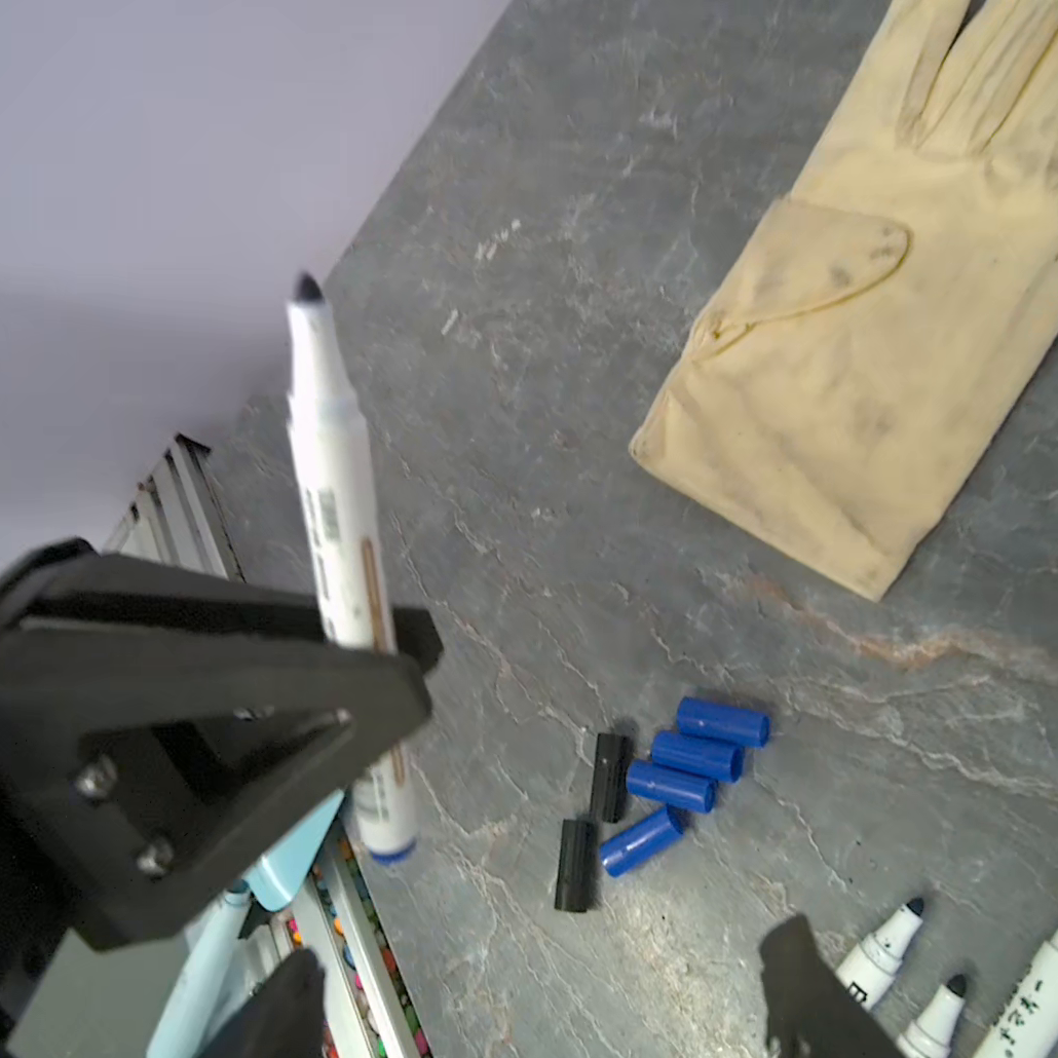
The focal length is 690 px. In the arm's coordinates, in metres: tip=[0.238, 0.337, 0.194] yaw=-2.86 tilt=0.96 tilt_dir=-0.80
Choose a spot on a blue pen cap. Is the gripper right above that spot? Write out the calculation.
Blue pen cap: at (712, 721)
Where the gripper would land: (839, 907)
Error right in the picture ≈ -0.035 m
Error up in the picture ≈ 0.062 m
Picture right, in the arm's axes = (cos(yaw), sin(yaw)) = (cos(-2.86), sin(-2.86)) = (-0.961, -0.278)
Picture up, in the arm's axes = (-sin(yaw), cos(yaw)) = (0.278, -0.961)
Move = error right × picture right + error up × picture up = -0.035 × (-0.961, -0.278) + 0.062 × (0.278, -0.961) = (0.051, -0.050) m
New position = tip + move = (0.238, 0.337) + (0.051, -0.050) = (0.289, 0.287) m
Length of the move = √(0.051² + (-0.050)²) = 0.071 m
Lined up (within 0.02 m)? 0.071 ≥ 0.02, so no
